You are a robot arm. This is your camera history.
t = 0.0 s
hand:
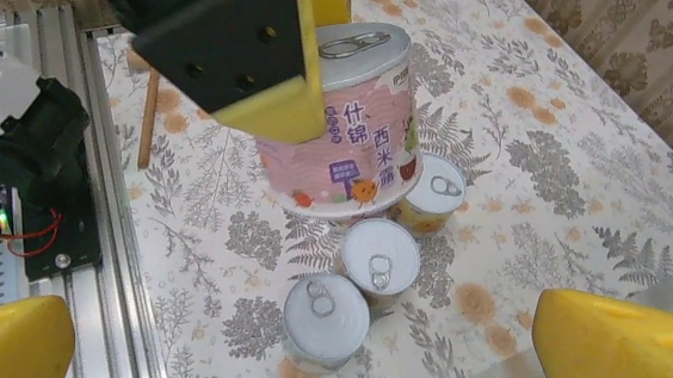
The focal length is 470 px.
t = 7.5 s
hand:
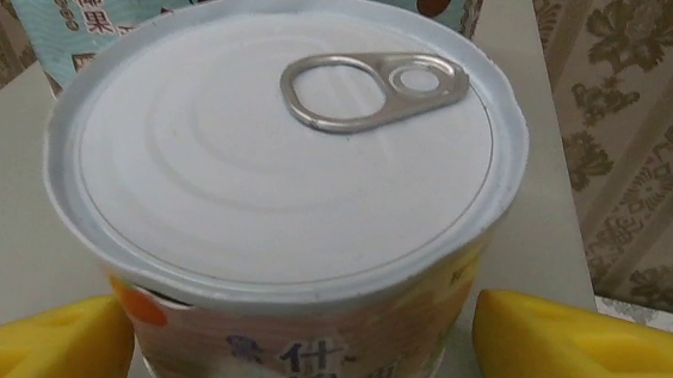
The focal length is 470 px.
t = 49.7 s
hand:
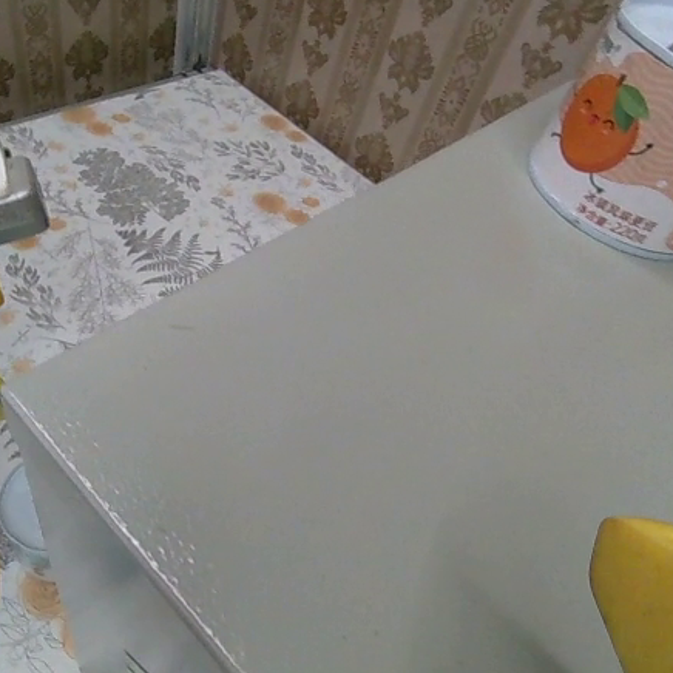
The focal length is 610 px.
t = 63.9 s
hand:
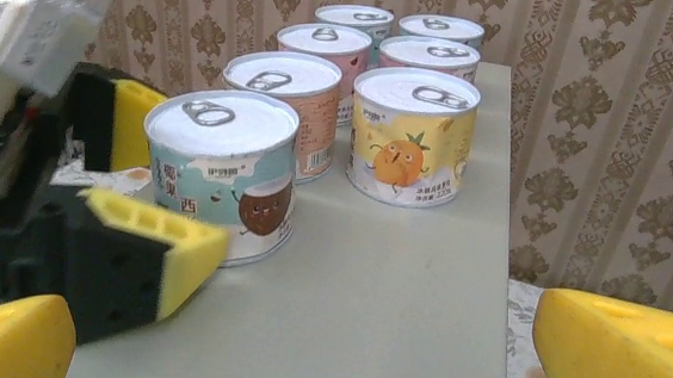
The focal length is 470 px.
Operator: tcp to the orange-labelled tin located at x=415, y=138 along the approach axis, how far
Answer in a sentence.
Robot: Only counting the approach direction, the orange-labelled tin located at x=415, y=138 is forward of the fingertip plane by 16.2 cm.
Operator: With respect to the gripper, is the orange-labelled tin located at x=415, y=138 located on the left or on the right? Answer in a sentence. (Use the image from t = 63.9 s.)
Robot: To reach the orange-labelled tin located at x=415, y=138, the hand has to go right.
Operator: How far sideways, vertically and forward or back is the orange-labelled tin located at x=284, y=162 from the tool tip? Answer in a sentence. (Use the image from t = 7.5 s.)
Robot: The end effector reaches the orange-labelled tin located at x=284, y=162 with its fingertips after moving 0.3 cm left, 4.1 cm up and 1.1 cm back.
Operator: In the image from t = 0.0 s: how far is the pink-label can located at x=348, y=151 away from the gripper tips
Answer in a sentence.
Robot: The Euclidean distance from the gripper fingertips to the pink-label can located at x=348, y=151 is 9.5 cm.
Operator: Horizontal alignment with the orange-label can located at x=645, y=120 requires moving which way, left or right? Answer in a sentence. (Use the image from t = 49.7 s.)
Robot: To reach the orange-label can located at x=645, y=120, the hand has to go right.
